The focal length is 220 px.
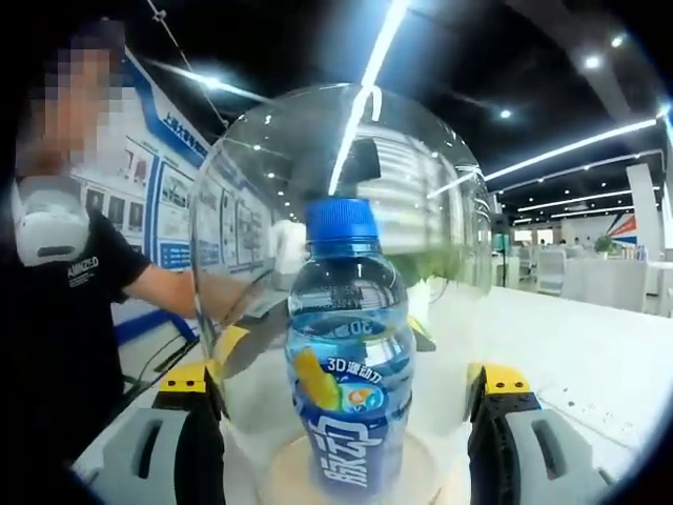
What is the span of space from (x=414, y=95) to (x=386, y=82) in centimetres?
40.7

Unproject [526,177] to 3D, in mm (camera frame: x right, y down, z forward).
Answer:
(3735, -1693, 3229)

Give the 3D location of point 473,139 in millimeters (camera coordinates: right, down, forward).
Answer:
(2006, -1877, 2691)

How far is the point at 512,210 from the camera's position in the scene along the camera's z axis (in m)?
4.53

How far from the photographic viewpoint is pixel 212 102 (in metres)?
1.90

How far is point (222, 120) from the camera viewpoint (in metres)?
2.30

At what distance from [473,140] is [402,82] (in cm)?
162.0

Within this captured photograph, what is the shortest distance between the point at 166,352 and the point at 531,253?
6.35 metres

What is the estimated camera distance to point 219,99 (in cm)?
188.6

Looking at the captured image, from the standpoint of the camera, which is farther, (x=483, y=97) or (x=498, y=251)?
(x=498, y=251)

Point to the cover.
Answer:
[343,221]

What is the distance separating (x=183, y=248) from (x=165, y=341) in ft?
3.34

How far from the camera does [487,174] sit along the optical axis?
3558mm

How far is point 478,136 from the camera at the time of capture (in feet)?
8.47

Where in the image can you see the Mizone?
(350,379)

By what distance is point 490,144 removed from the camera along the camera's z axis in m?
2.68

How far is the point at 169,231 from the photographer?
1.68 m

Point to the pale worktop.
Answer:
[589,358]

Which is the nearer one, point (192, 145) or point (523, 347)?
point (523, 347)

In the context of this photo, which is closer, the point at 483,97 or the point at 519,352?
the point at 519,352
